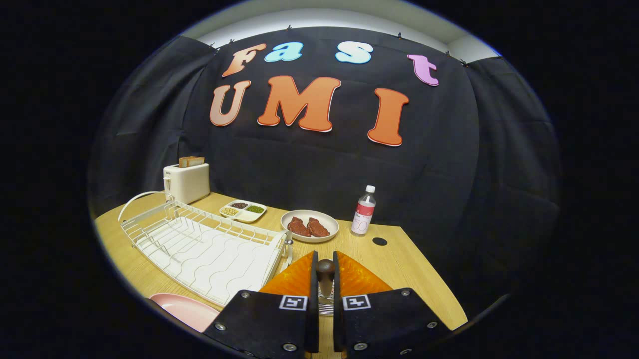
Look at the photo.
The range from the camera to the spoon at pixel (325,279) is 105 mm.
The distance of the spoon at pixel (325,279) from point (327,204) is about 585 mm.
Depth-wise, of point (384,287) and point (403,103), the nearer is point (384,287).
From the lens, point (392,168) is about 627 mm away.
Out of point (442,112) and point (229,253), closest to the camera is point (229,253).
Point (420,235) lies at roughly 674 mm from the camera.
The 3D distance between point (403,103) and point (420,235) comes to 705 mm.
